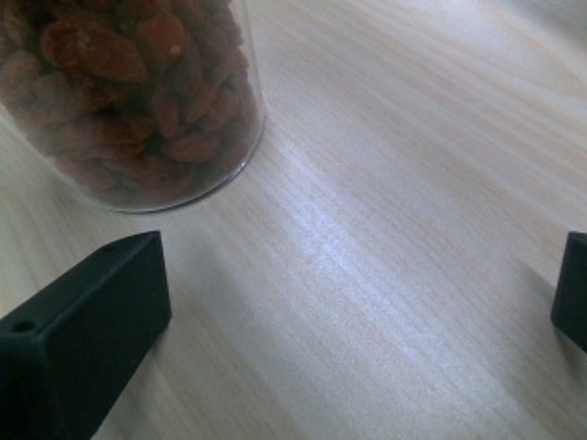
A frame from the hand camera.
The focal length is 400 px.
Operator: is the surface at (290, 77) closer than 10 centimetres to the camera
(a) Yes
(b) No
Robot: b
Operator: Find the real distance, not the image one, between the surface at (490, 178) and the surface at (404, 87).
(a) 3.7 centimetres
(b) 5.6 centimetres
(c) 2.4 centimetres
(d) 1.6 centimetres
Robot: b
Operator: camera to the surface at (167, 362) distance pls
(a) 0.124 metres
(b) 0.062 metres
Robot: a
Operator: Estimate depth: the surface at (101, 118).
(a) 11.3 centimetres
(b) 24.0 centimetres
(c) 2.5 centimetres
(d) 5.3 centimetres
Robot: a
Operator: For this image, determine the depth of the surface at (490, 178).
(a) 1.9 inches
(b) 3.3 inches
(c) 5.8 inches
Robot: c
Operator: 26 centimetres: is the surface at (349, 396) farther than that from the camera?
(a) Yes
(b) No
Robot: b
